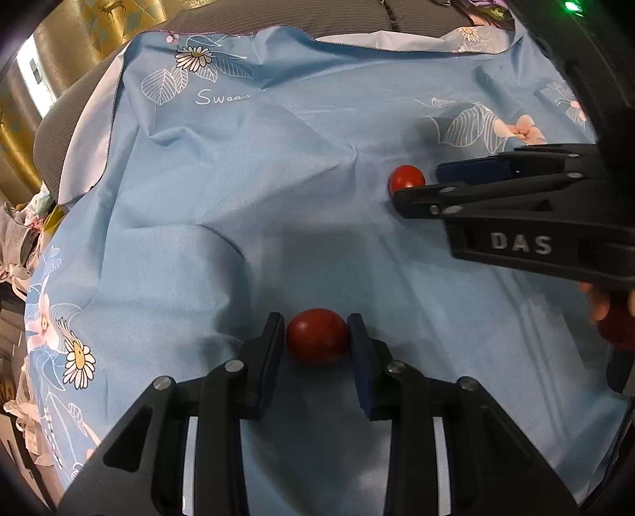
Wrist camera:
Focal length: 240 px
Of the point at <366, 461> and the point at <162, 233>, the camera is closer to the point at <366, 461>.
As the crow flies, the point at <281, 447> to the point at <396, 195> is 15 cm.
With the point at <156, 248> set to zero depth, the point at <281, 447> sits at -4 cm.
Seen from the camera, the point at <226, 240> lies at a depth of 14 cm.
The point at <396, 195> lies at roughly 14 cm from the camera.
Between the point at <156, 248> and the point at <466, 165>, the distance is 21 cm.
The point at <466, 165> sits 13 cm from the camera.
